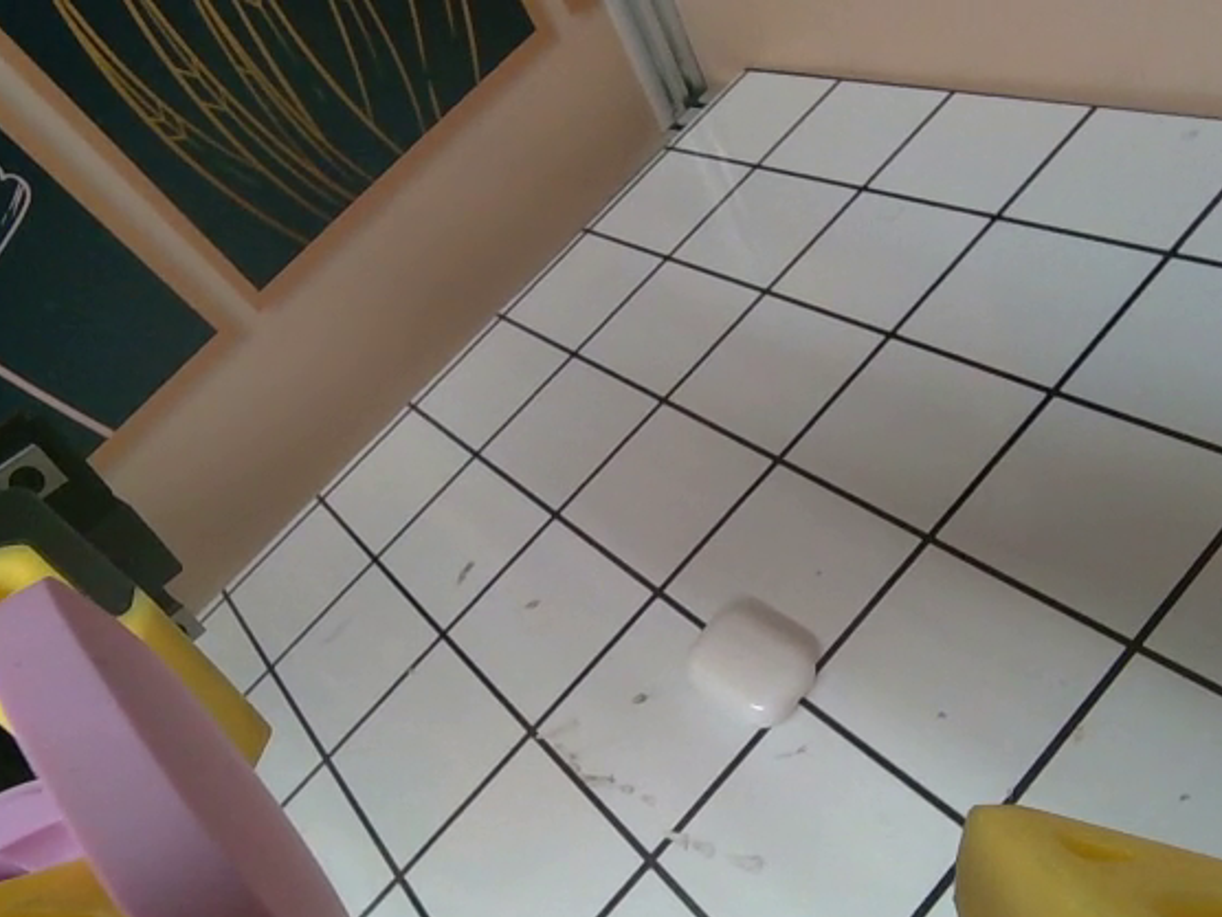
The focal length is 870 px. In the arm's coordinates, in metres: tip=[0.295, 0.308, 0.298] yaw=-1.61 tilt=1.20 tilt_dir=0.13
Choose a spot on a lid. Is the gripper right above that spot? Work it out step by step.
Lid: at (165, 836)
Where the gripper would land: below the picture
Error right in the picture ≈ -0.021 m
Error up in the picture ≈ -0.008 m, ignoring height (the point only appears above the landing spot because of the viewpoint)
Picture right, in the arm's axes = (cos(yaw), sin(yaw)) = (cos(-1.61), sin(-1.61)) = (-0.039, -0.999)
Picture up, in the arm's axes = (-sin(yaw), cos(yaw)) = (0.999, -0.039)
Move = error right * picture right + error up * picture up = -0.021 * (-0.039, -0.999) + (-0.008) * (0.999, -0.039) = (-0.007, 0.021) m
Target = tip + move = (0.295, 0.308) + (-0.007, 0.021) = (0.288, 0.329) m
Length of the move = sqrt((-0.007)^2 + 0.021^2) = 0.022 m
Lined up (within 0.02 m)? 0.022 >= 0.02, so no
